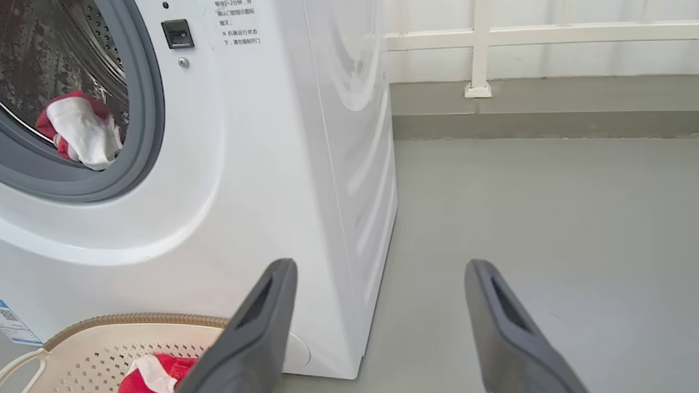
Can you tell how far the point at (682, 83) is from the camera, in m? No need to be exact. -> Roughly 1.15 m from the viewpoint.
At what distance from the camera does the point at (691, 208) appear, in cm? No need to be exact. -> The point at (691, 208) sits about 81 cm away.
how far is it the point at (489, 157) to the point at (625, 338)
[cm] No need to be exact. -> It comes to 60 cm.
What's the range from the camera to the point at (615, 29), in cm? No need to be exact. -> 110 cm.
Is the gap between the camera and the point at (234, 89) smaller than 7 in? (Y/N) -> N
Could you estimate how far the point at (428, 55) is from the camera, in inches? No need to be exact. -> Estimated at 52 in.
